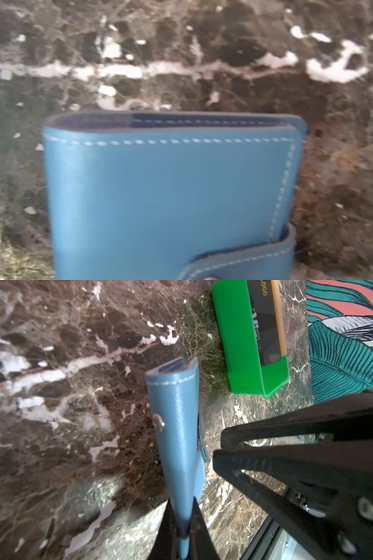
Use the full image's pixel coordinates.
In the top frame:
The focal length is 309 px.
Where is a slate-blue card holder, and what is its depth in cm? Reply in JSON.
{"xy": [157, 199], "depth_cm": 8.7}
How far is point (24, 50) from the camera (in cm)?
16.1
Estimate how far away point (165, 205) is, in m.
0.088
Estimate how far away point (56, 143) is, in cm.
7.5
